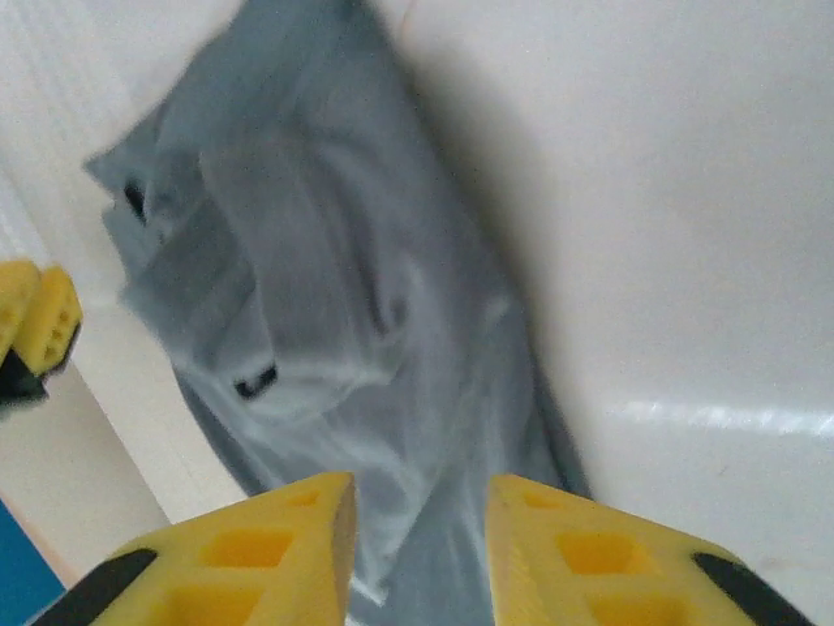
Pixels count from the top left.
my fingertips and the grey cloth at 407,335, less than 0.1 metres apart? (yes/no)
yes
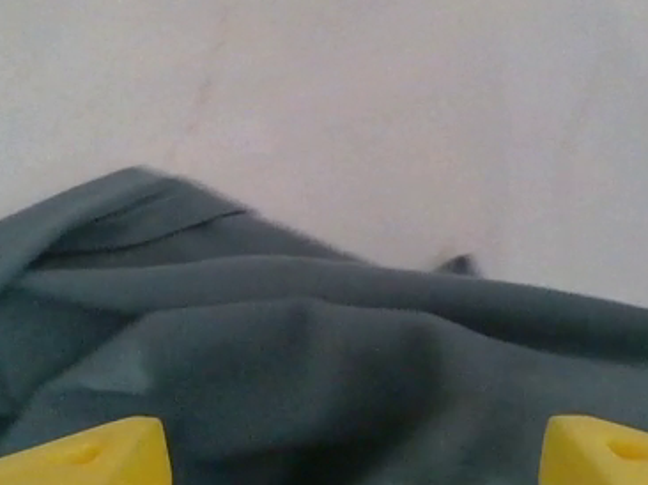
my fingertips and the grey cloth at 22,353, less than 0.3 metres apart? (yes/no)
yes
